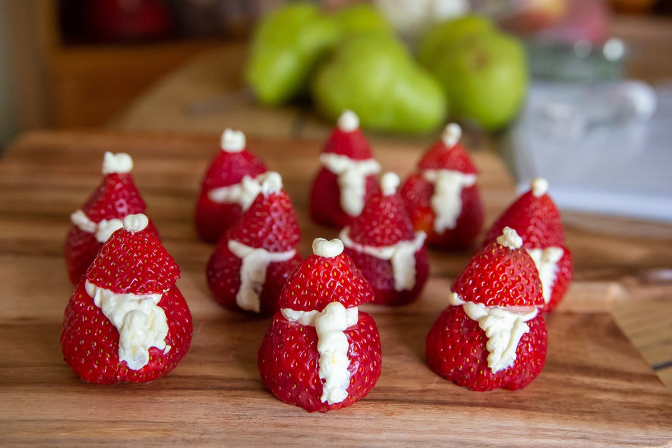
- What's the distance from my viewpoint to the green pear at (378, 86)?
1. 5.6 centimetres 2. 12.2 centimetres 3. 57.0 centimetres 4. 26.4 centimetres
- 3.
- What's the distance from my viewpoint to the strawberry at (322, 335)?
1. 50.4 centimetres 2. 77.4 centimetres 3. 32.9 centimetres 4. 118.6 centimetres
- 3.
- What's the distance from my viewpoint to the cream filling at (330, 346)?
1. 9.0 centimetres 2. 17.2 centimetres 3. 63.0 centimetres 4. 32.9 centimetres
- 4.
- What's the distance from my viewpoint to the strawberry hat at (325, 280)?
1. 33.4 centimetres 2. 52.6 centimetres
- 1.
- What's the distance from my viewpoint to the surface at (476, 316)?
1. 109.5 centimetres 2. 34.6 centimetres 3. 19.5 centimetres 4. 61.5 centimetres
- 2.
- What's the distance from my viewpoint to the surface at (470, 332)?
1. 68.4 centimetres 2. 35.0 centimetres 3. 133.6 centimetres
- 2.
